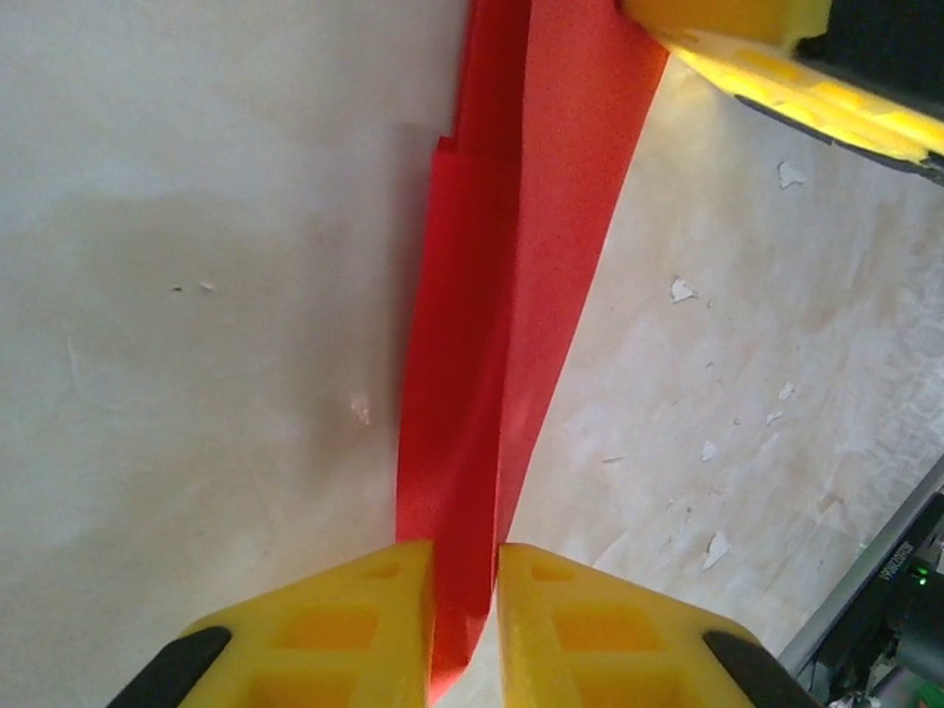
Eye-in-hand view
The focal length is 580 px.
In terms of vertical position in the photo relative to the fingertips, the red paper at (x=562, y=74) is further up.
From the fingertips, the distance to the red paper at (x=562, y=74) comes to 81 mm.
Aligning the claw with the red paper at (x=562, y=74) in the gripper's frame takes 15 mm to the right and 72 mm up.
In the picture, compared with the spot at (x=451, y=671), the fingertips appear higher.
